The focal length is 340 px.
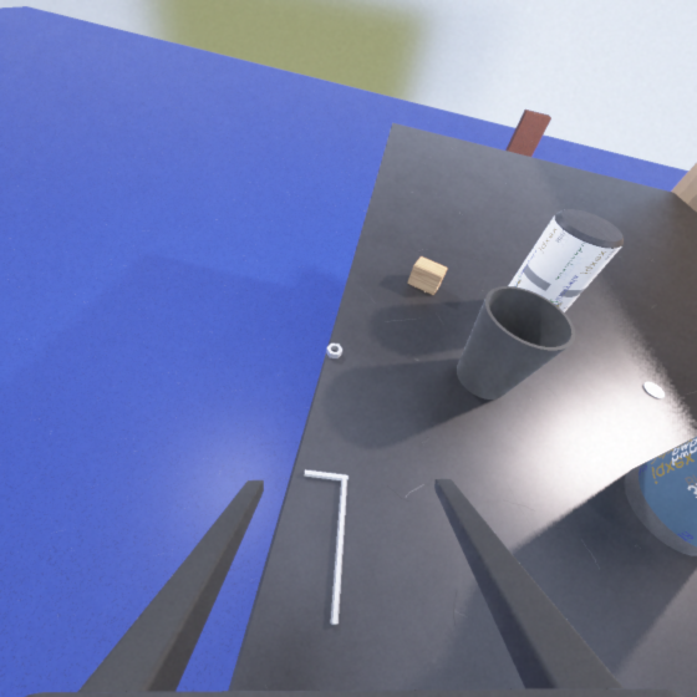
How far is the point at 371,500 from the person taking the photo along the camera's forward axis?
24.3 centimetres

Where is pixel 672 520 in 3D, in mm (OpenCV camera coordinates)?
(236, 125, 247)

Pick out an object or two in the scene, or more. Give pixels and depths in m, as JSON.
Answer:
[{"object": "hex key", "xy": [340, 538], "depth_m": 0.221}, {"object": "coin", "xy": [654, 390], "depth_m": 0.366}, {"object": "can", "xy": [569, 257], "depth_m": 0.324}, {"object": "cup", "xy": [505, 354], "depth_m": 0.269}, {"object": "block", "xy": [427, 275], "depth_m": 0.401}, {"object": "nut", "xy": [334, 354], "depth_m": 0.319}]

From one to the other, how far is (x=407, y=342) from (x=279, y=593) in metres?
0.24

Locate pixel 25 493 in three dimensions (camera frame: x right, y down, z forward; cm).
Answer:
(-74.7, 33.5, 78.7)

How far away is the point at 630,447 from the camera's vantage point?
12.32 inches

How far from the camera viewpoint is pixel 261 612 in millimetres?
193

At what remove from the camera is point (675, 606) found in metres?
0.23

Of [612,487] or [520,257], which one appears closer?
[612,487]

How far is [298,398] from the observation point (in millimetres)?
1072

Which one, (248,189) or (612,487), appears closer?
(612,487)

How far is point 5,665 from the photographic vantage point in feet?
2.00

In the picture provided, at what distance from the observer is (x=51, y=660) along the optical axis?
62.4 cm

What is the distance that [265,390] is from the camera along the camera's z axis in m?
1.07

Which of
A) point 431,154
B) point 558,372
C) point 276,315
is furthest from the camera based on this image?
point 276,315

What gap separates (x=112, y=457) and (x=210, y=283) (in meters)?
0.73

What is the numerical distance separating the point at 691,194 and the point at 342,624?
116.5cm

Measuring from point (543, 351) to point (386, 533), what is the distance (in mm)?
173
